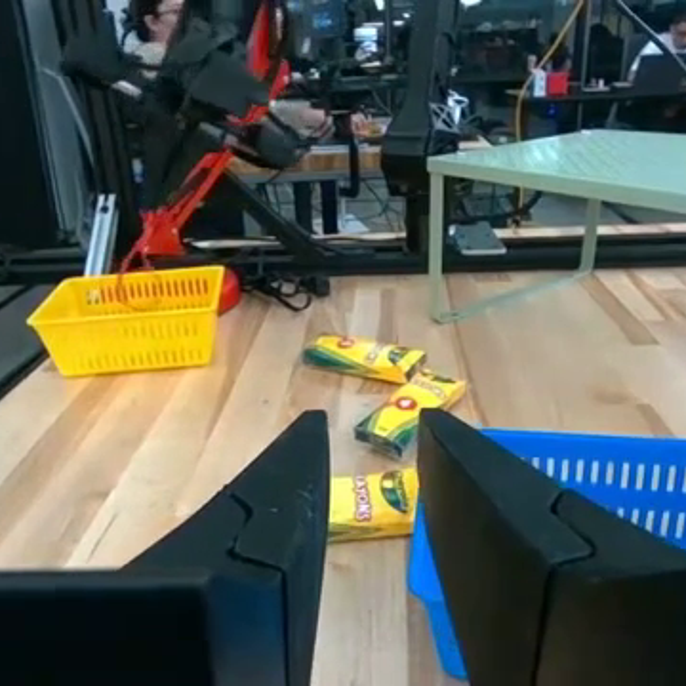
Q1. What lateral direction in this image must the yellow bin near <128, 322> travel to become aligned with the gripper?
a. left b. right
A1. b

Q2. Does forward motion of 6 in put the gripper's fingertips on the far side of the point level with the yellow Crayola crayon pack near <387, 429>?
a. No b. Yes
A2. a

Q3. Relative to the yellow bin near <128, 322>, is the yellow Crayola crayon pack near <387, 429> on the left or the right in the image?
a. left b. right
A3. b

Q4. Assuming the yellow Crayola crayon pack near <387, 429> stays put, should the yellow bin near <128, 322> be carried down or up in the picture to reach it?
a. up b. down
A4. b

